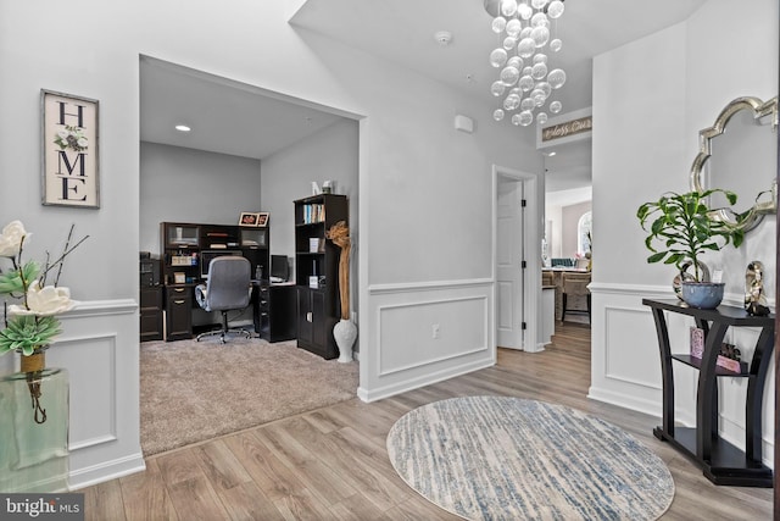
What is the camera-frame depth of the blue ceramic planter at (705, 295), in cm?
216.6
